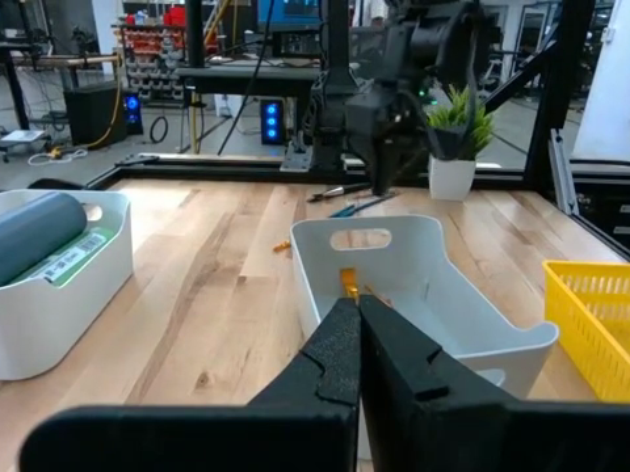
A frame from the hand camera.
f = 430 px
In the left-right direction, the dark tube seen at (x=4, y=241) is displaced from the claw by 26.0 centimetres to the left.
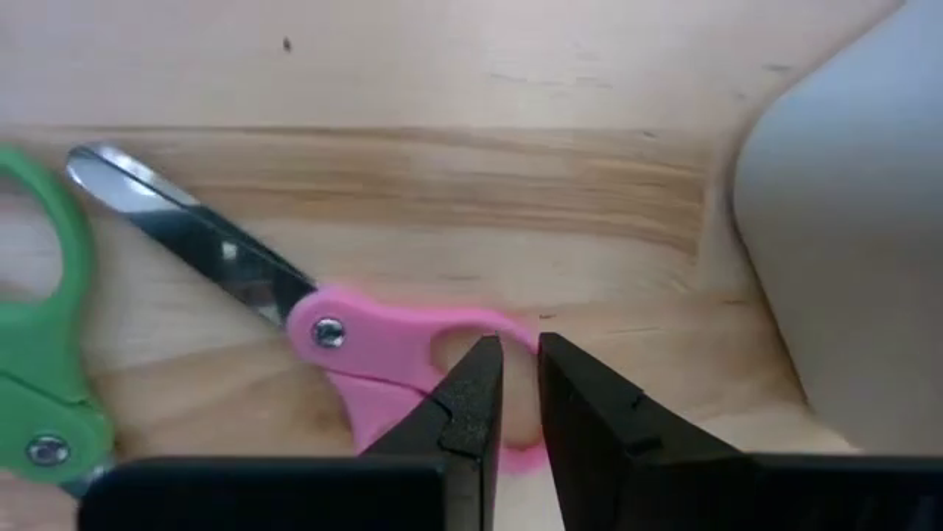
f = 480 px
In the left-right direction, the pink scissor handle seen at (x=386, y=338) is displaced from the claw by 3.0 centimetres to the left.
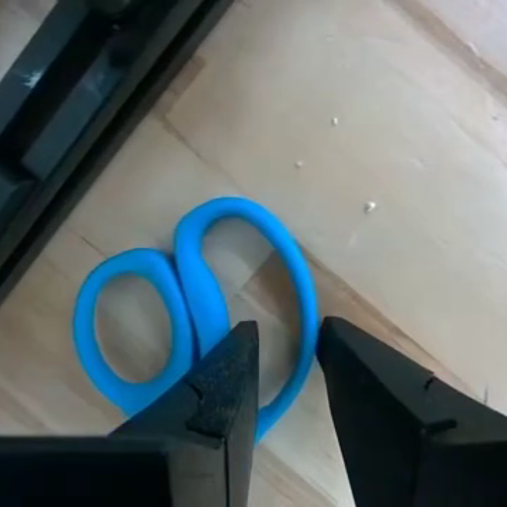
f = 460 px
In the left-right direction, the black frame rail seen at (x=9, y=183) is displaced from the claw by 5.5 centimetres to the left.
